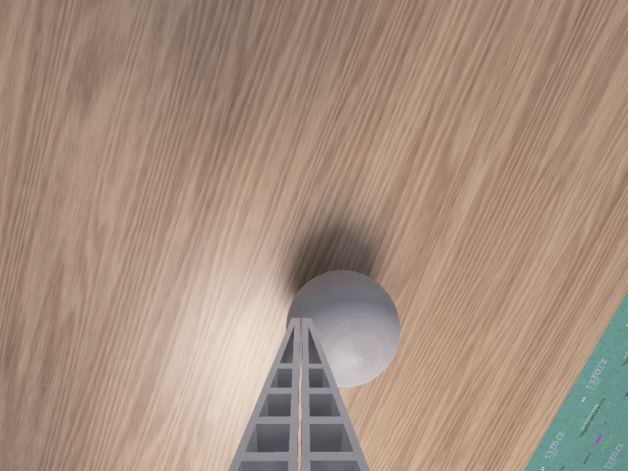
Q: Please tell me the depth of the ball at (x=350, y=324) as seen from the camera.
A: Approximately 18.5 cm
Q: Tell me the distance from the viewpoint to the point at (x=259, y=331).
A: Approximately 24.5 cm
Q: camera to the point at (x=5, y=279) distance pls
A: Approximately 20.6 cm
